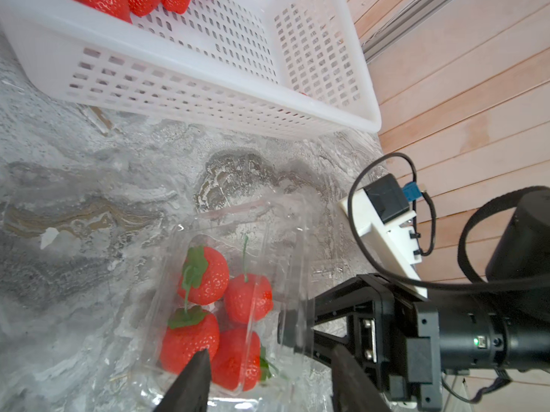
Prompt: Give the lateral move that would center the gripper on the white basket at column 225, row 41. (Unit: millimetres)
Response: 52mm to the left

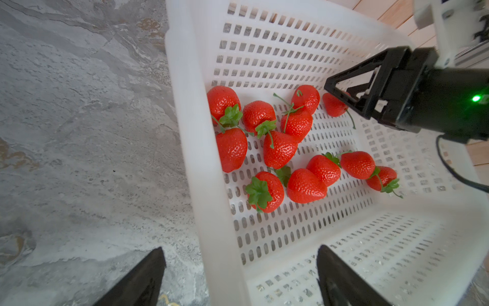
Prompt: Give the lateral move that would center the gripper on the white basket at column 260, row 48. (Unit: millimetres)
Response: 20mm to the right

